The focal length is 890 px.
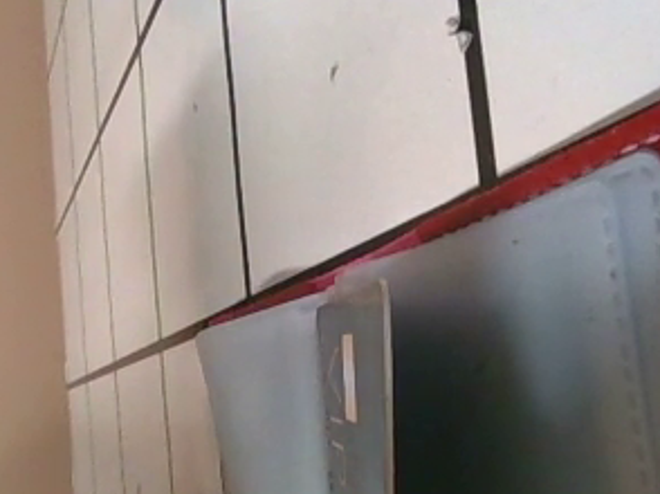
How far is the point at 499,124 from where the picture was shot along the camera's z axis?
10.3cm

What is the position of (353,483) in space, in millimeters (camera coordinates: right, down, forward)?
(3, 30, 109)

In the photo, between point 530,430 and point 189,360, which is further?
point 189,360

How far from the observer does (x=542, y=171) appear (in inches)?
3.20

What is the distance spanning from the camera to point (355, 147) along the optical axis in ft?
0.46

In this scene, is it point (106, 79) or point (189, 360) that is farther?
point (106, 79)

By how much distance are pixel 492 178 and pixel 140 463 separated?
260 mm

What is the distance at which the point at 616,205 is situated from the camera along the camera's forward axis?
0.07m

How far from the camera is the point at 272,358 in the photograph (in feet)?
0.45

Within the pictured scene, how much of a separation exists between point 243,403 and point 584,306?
0.09 meters

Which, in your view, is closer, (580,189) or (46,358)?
(580,189)

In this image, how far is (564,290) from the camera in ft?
0.25

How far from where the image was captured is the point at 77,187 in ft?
1.55

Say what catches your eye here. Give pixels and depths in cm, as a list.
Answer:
- thin credit card [367, 436]: 10.2 cm

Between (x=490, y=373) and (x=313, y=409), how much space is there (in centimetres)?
4.2

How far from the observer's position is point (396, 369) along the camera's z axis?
0.355 feet

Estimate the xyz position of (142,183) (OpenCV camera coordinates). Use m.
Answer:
(-0.063, -0.021, 0.306)

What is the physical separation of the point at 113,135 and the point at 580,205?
1.015 feet
